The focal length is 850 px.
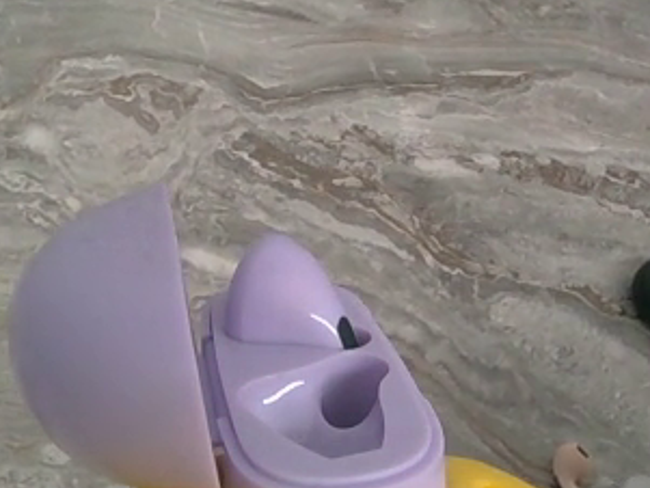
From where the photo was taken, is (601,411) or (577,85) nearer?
(601,411)

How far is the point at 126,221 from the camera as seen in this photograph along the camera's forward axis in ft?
0.259

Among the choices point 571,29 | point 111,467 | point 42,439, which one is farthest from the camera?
point 571,29

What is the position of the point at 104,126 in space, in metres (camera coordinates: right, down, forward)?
(-0.114, -0.061, 0.437)

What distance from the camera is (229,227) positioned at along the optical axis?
1.347 ft

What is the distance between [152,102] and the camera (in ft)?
1.510

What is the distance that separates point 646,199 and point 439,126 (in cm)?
13.2

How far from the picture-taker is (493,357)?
1.298ft

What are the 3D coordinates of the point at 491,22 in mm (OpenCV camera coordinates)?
(121, -161, 609)

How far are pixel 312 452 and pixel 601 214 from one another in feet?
1.433

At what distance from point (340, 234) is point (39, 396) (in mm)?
355

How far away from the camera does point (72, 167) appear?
412 millimetres

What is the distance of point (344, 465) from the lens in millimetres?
74

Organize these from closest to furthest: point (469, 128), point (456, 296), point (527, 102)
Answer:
point (456, 296), point (469, 128), point (527, 102)

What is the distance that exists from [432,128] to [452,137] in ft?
0.042

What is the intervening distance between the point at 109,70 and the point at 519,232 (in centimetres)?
24.4

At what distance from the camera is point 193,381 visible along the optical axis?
0.222ft

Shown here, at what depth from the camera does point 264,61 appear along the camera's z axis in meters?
0.510

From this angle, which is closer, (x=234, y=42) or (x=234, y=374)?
(x=234, y=374)

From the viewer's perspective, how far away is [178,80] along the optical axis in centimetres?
47.7

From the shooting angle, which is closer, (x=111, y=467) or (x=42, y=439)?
(x=111, y=467)

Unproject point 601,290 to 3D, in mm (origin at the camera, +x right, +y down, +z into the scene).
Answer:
(144, 24, 445)
